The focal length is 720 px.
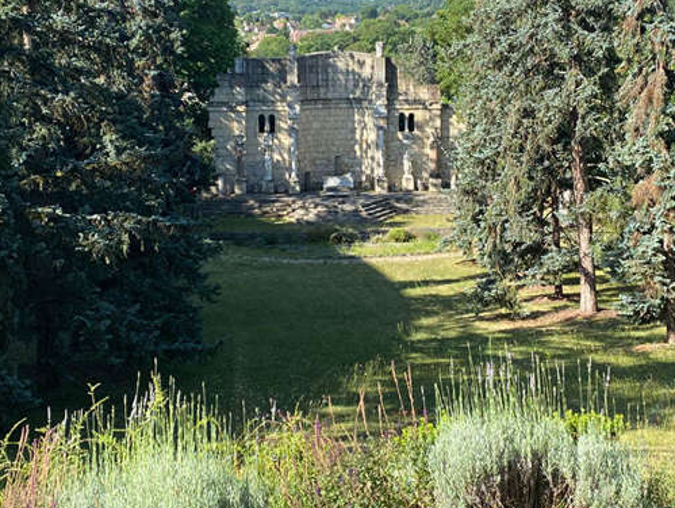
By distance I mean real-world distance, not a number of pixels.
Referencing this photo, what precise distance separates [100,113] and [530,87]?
9.21 meters

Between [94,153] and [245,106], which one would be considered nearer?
[94,153]

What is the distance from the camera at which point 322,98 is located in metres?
45.4

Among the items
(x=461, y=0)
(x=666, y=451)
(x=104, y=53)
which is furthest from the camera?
(x=461, y=0)

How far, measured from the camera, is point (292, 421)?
19.9 ft

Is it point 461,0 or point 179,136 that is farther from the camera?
point 461,0

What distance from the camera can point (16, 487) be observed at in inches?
201

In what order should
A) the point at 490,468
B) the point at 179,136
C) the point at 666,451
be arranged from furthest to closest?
1. the point at 179,136
2. the point at 666,451
3. the point at 490,468

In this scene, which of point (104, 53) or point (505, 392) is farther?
point (104, 53)

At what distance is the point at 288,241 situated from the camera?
33.1 m

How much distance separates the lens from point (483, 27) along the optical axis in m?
18.4

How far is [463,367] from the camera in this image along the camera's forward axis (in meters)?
12.6

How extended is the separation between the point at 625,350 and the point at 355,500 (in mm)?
9988

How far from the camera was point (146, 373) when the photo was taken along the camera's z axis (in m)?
13.5

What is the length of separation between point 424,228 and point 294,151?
45.3 feet

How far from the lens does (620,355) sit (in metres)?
13.2

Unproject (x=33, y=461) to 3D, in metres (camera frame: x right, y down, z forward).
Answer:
(-2.11, 1.41, 5.24)

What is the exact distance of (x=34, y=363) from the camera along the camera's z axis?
1305 cm

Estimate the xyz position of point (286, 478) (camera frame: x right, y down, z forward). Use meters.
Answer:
(-0.36, 1.58, 5.36)

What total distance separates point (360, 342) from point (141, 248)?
5.21 meters

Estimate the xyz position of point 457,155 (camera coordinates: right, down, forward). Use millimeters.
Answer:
(3234, -2688, 19112)

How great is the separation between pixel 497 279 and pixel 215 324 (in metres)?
6.93

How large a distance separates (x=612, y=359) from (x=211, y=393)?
6997 millimetres
